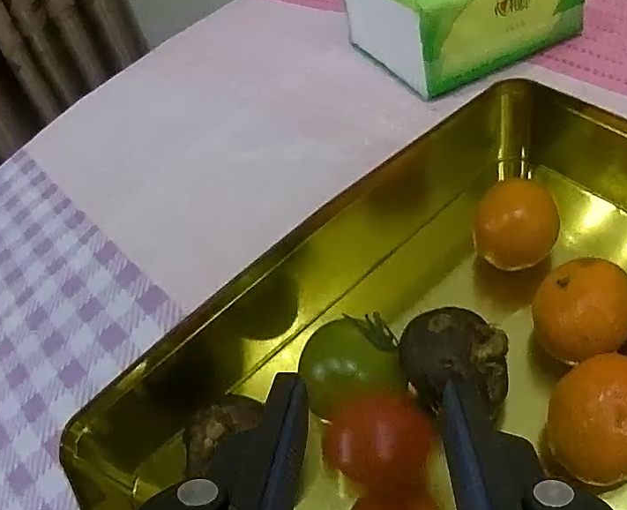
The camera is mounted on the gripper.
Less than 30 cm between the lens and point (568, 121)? yep
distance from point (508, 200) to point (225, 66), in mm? 262 mm
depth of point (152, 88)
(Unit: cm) 39.4 cm
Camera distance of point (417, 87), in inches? 12.2 in
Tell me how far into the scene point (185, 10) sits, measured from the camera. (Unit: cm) 89.7 cm
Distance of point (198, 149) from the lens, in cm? 32.4 cm
